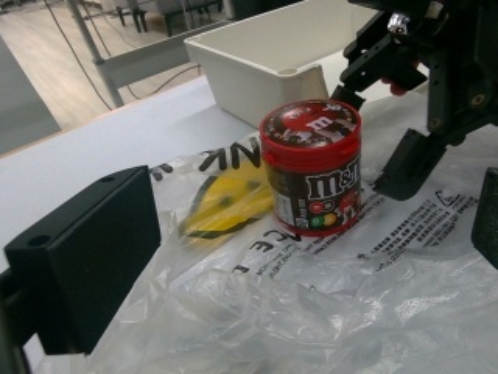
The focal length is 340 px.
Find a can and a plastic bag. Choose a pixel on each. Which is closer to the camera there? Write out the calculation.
Can: pixel (312, 128), depth ≈ 20.3 cm
Plastic bag: pixel (375, 299), depth ≈ 15.3 cm
Depths: 15.3 < 20.3
Answer: plastic bag
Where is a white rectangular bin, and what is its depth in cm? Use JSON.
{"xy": [262, 56], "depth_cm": 44.1}
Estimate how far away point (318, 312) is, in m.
0.149
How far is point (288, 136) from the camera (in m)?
0.201
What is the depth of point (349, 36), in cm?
52.2
